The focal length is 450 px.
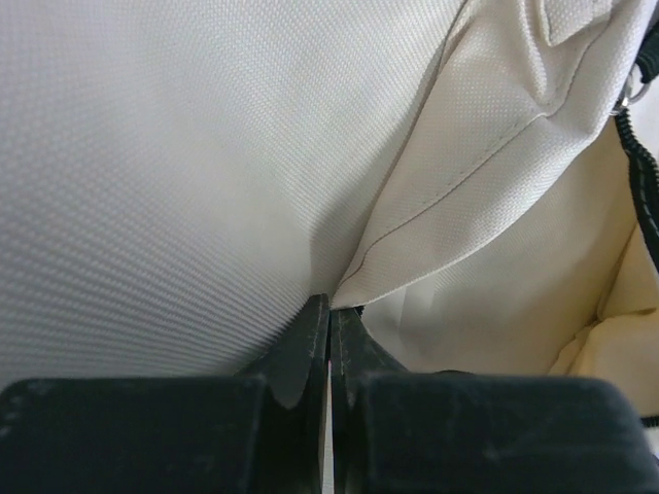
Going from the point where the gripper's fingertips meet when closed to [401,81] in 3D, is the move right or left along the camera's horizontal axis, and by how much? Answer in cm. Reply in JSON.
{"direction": "right", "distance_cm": 2.1}

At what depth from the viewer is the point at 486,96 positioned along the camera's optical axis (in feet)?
0.392

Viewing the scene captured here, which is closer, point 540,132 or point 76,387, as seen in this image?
point 76,387

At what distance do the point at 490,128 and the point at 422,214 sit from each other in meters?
0.030

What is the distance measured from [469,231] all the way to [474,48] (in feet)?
0.162

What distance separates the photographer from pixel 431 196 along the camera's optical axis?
13.1 centimetres

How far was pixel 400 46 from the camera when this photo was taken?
114mm

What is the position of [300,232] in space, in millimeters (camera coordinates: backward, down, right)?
(-129, -4, -8)

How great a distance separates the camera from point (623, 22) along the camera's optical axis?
116mm

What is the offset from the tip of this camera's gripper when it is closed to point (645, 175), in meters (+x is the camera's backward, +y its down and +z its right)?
(-0.020, -0.047, 0.124)

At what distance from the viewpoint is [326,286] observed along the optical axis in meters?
0.146

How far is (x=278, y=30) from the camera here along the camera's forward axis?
3.85 inches

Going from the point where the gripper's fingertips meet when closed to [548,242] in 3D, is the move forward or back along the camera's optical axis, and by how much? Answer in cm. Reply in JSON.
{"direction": "forward", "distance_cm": 3.7}

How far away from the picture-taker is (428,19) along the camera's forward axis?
0.112m

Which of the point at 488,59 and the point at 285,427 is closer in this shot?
the point at 285,427

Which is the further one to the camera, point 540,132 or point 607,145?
point 607,145

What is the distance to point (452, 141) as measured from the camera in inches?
4.91

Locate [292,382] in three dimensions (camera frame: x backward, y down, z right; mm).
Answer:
(-76, 23, -6)

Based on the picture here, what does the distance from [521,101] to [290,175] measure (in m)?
0.066

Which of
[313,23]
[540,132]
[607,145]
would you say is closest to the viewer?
[313,23]

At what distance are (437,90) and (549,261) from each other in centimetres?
10.8

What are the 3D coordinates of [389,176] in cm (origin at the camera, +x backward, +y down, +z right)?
(-13.7, -2.2, 1.9)

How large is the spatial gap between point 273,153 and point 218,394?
8.7 centimetres

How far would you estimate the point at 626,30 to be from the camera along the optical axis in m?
0.116

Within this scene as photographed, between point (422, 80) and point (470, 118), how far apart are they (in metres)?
0.017

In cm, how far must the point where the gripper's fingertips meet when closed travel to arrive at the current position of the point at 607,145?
12.8

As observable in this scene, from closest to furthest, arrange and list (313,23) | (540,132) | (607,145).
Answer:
(313,23), (540,132), (607,145)
